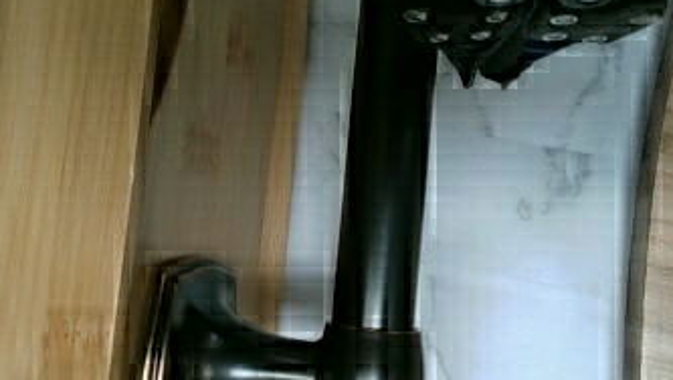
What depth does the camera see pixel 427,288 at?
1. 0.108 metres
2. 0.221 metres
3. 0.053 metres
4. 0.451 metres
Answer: 2
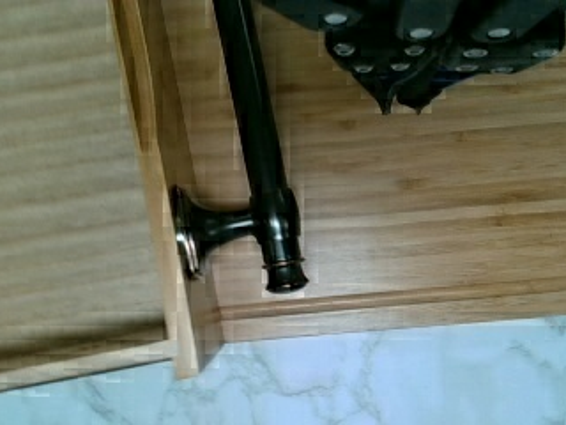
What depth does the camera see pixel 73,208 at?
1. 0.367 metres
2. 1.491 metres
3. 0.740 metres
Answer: 1
